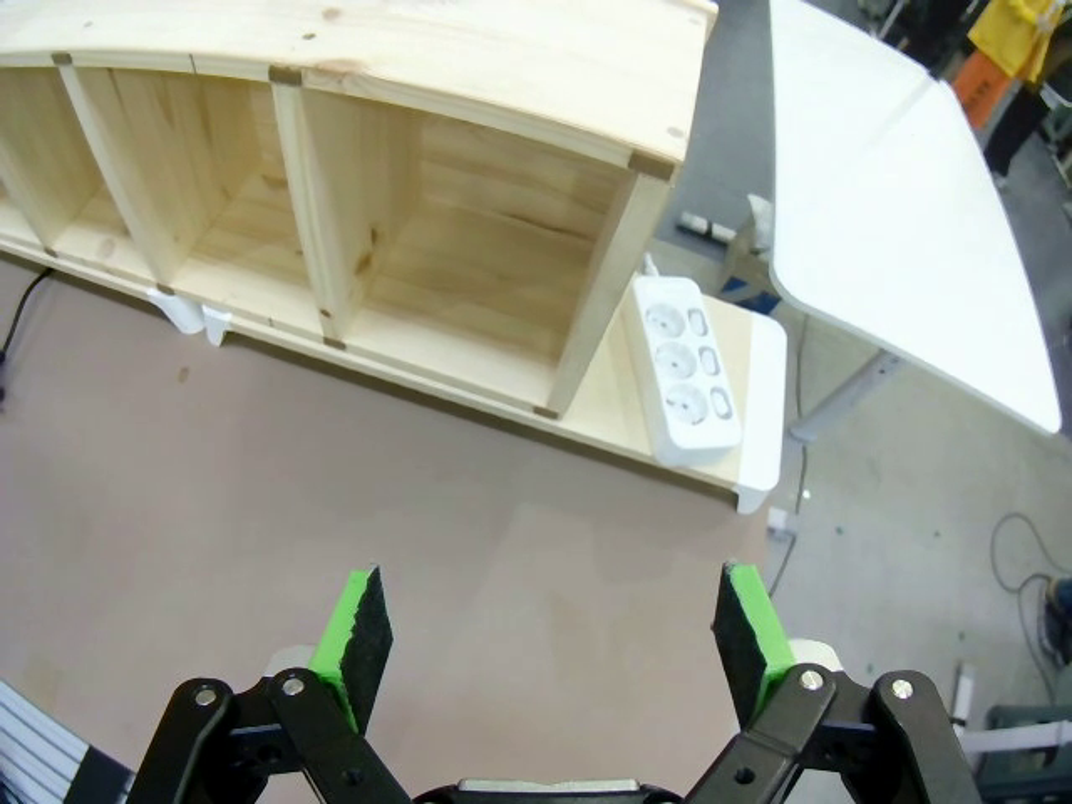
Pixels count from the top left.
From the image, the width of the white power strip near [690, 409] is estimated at 8.0 cm.
